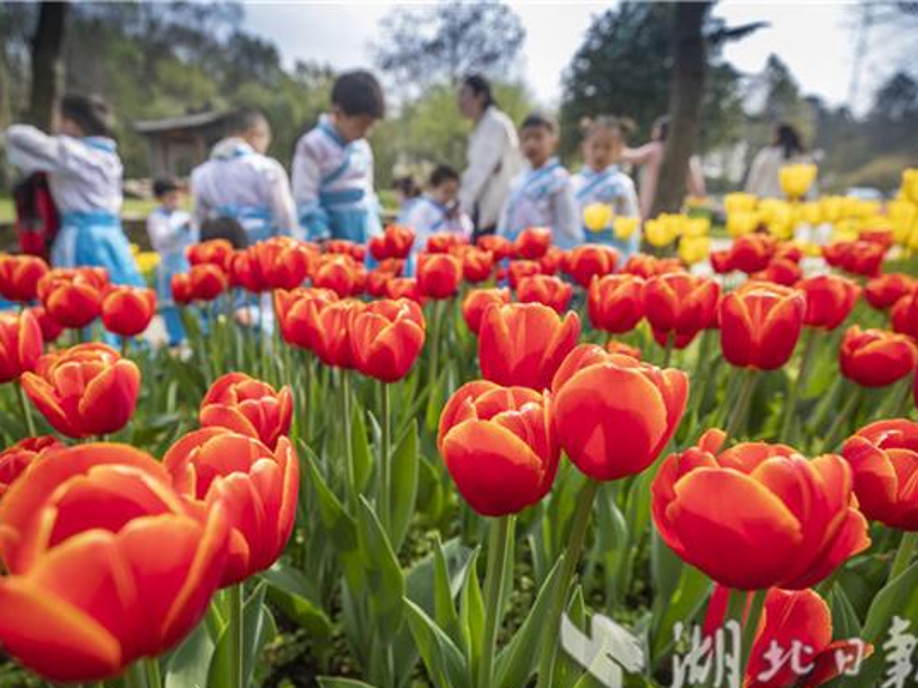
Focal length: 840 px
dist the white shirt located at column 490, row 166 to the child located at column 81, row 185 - 6 feet
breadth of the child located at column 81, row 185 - 1 foot
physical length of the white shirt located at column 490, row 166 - 2 feet
